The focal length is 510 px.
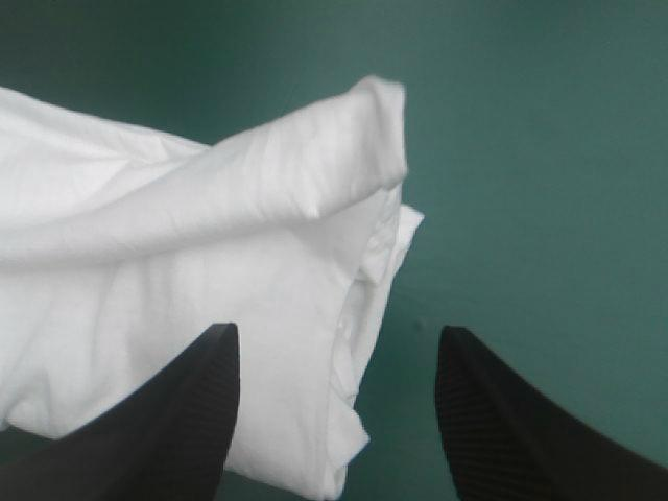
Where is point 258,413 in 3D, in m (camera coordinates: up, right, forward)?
(-0.078, -0.031, 0.214)

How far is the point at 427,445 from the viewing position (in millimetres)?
225

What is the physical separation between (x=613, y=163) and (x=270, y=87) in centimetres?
16.0

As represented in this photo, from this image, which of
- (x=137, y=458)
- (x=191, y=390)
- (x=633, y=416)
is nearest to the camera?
(x=137, y=458)

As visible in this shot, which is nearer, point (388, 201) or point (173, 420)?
point (173, 420)

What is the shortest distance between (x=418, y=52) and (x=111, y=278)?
173 millimetres

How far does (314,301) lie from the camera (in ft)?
0.73

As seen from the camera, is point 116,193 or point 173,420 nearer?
point 173,420

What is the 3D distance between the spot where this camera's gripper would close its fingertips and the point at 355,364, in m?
0.11

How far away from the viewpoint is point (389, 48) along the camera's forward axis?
241mm

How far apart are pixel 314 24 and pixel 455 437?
7.80 inches

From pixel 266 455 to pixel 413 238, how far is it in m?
0.11

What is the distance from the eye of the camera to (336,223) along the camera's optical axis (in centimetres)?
22.5

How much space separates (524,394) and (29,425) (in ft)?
0.72

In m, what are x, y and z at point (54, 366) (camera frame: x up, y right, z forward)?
(-0.060, -0.119, 0.223)

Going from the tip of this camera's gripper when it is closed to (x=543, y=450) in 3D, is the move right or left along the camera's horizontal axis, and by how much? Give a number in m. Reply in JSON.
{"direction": "right", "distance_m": 0.028}

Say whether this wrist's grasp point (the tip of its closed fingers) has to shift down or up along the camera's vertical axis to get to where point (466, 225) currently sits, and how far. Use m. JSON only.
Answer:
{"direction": "up", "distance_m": 0.032}

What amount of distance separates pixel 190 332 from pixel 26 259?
80mm

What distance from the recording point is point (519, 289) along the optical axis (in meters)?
0.23

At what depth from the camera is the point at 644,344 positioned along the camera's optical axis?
22.7cm

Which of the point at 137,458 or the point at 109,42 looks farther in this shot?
the point at 109,42

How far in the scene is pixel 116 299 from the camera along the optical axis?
229 mm

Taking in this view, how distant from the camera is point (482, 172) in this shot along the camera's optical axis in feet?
0.77

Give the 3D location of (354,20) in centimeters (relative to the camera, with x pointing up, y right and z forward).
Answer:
(9.7, 1.0, 24.4)

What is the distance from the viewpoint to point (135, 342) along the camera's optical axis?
224mm

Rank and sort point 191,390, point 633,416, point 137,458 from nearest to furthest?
1. point 137,458
2. point 191,390
3. point 633,416

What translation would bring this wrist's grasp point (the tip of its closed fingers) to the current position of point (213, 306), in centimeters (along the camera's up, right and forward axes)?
(-0.2, -5.3, 10.0)
